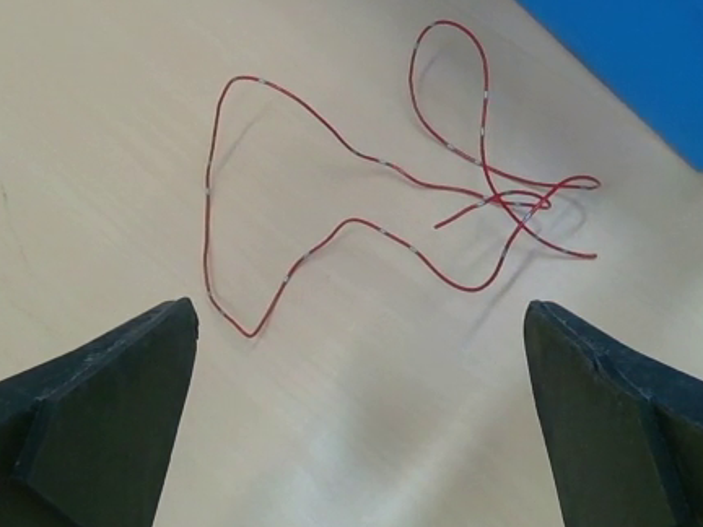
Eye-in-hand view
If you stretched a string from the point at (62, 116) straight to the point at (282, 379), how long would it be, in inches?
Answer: approximately 7.2 in
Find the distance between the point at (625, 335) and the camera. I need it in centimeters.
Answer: approximately 25.6 cm
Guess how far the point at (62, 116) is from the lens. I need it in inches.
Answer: approximately 13.2 in
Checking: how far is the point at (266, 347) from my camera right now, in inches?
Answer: approximately 11.3 in
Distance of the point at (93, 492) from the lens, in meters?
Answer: approximately 0.103 m
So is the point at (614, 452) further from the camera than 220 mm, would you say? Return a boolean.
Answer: false
